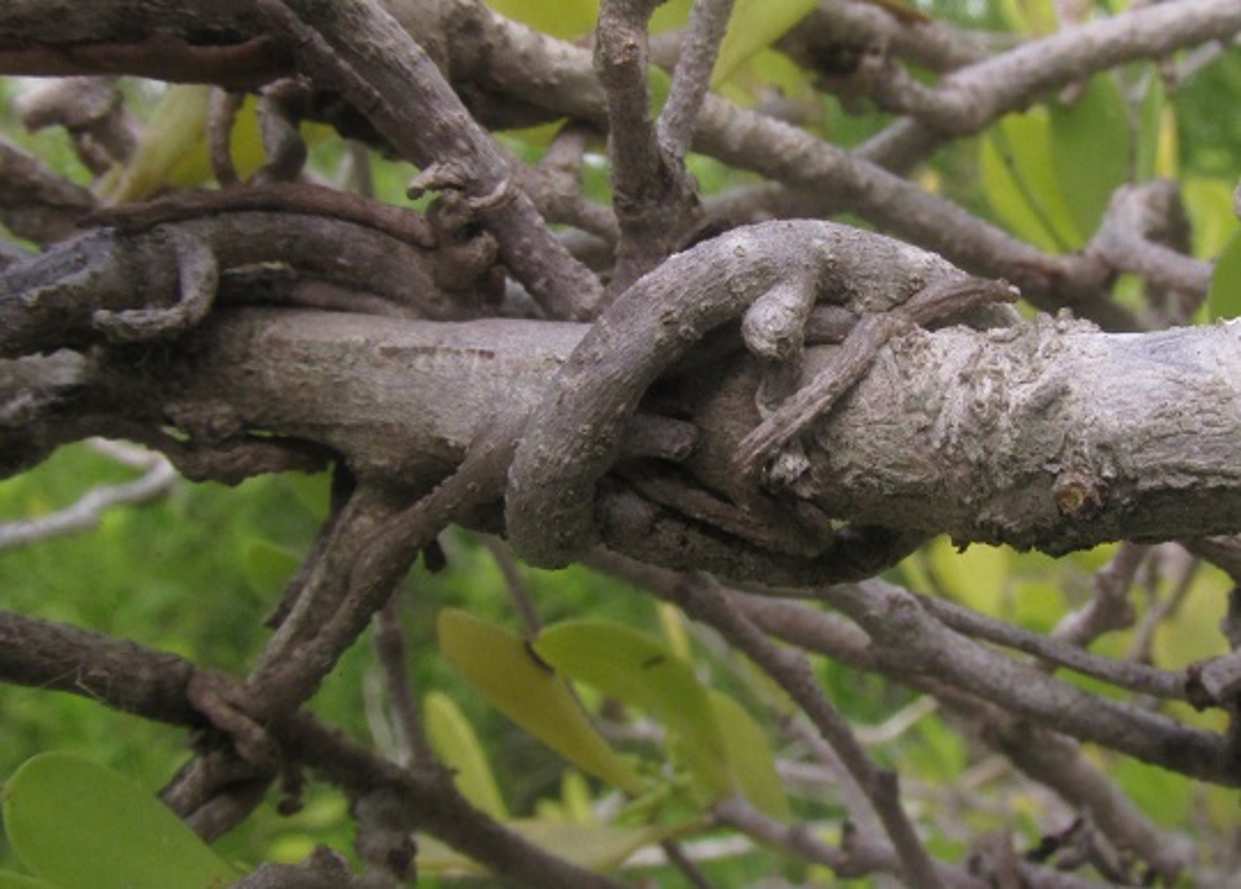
From the camera, the leaf at pixel (559, 844) is more distant than the knot on branch at pixel (692, 313) by 5.8 inches.
Measured from the camera, the point at (621, 111) is 11.4 inches away.
The camera's distance to the point at (527, 368) comes out to 11.7 inches.
The z-distance from the camera to the point at (1026, 354) is 10.4 inches.
Seen from the camera, the point at (734, 295) lies at a depth of 10.8 inches.
